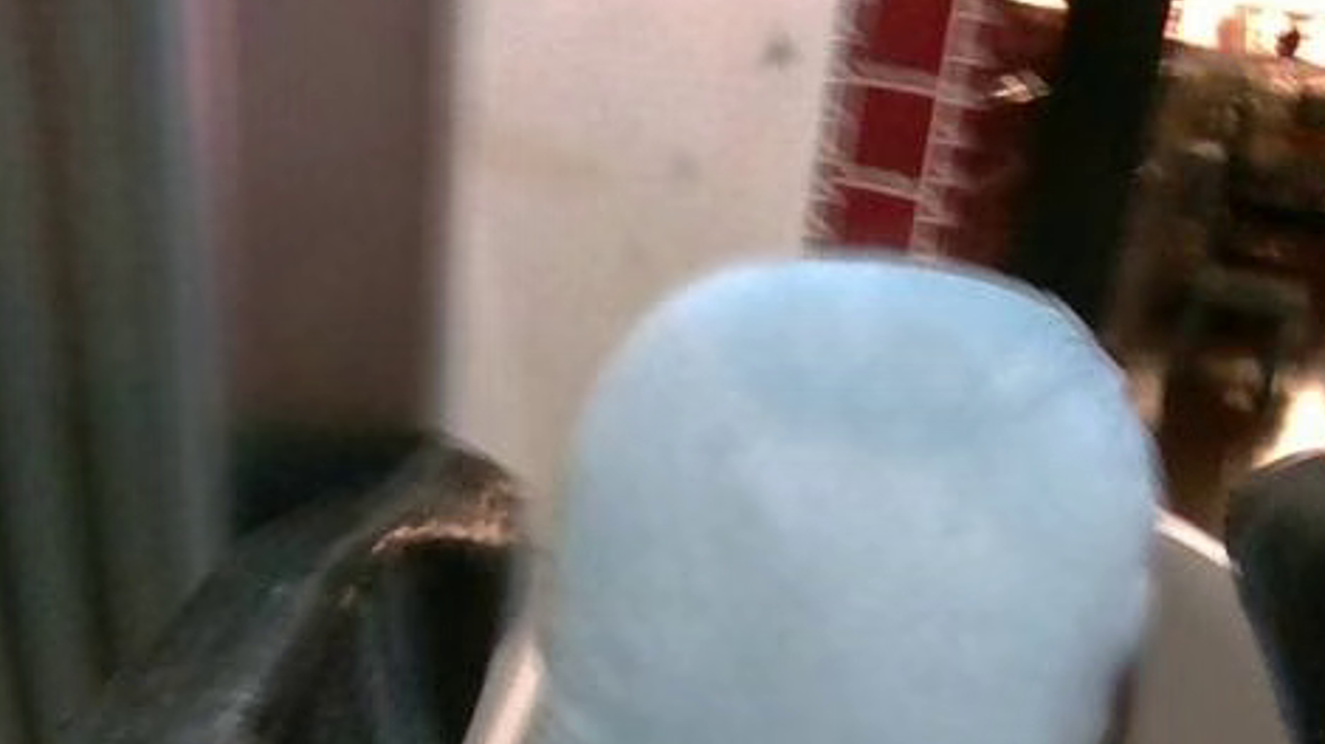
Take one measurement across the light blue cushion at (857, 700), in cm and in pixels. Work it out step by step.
True size ≈ 24.9 cm
Endpoints: (544, 660), (1106, 733)
Size in the image = √((1106 - 544)² + (733 - 660)²) = 567 px
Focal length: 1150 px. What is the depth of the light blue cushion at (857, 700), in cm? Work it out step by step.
Distance = focal length × true size / size in the image = 1150 × 24.9 / 567 = 50.5 cm
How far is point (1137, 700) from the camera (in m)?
0.460
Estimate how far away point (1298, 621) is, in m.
0.087
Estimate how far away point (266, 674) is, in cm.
6.3
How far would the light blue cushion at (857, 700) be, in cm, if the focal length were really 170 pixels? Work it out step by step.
Distance = focal length × true size / size in the image = 170 × 24.9 / 567 = 7.5 cm
